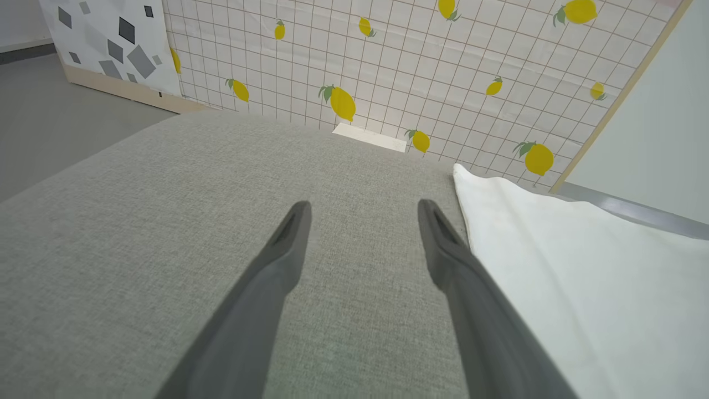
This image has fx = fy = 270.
Query: Is point 401,21 or the white cloth at 581,277 the nearer one?
Result: the white cloth at 581,277
Query: Camera distance of the lemon-patterned grid screen at 415,66? I need it in millimetres.
Result: around 713 mm
Query: What's the depth of point 190,141 in this frame? I need it in millimetres.
Result: around 282 mm
Query: What's the distance to point 561,49 from the camera position? I need it in millimetres.
Result: around 614 mm
Query: Find the depth of point 65,184. I need it in millimetres.
Result: around 213 mm
Query: Could you tell me how far apart the white cloth at 581,277 and the lemon-patterned grid screen at 415,66 really are? I need it in millimetres.
Result: around 644 mm
Query: How far is point 527,144 from where the picture was taken? I need it in millimetres.
Result: around 755 mm
Query: What's the range from the camera to point 236,14? I need it in millimetres.
Result: around 747 mm
